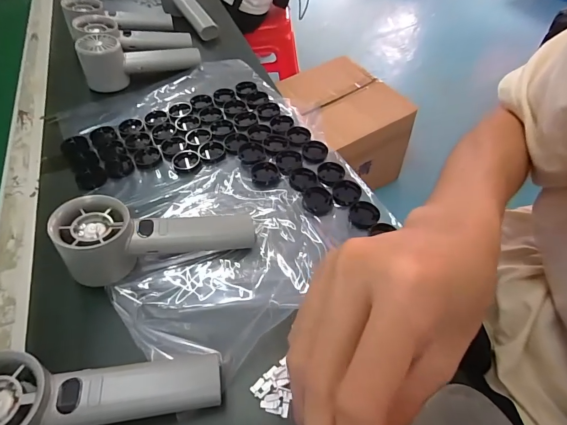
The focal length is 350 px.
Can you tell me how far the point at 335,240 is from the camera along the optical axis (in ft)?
1.066

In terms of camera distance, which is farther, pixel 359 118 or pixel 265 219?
pixel 359 118

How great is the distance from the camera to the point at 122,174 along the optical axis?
38.8cm

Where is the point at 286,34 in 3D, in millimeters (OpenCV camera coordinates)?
(12, -610, 1192)

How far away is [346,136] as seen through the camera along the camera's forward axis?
3.381 ft

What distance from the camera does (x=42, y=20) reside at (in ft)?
2.047

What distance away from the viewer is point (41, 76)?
20.28 inches

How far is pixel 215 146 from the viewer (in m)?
0.414

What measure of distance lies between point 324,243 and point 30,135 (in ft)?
1.266

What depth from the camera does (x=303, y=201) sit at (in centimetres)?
35.7

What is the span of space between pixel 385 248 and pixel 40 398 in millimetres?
220

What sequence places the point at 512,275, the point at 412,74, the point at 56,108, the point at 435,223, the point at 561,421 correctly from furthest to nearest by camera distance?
1. the point at 412,74
2. the point at 56,108
3. the point at 512,275
4. the point at 561,421
5. the point at 435,223

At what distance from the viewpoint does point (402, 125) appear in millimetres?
1073

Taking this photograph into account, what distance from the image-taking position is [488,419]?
211mm

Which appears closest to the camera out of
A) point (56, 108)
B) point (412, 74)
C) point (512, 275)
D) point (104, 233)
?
point (104, 233)

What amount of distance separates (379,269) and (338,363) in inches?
1.49

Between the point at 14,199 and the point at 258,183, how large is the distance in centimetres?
25.8

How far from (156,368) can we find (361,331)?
0.568ft

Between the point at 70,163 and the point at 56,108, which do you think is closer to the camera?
the point at 70,163

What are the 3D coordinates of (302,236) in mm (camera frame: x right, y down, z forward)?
(18, 22, 330)

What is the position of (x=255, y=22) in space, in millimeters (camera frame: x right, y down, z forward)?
(-89, -610, 1118)

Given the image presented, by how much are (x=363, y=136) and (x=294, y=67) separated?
0.445m

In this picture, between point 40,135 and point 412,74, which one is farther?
point 412,74
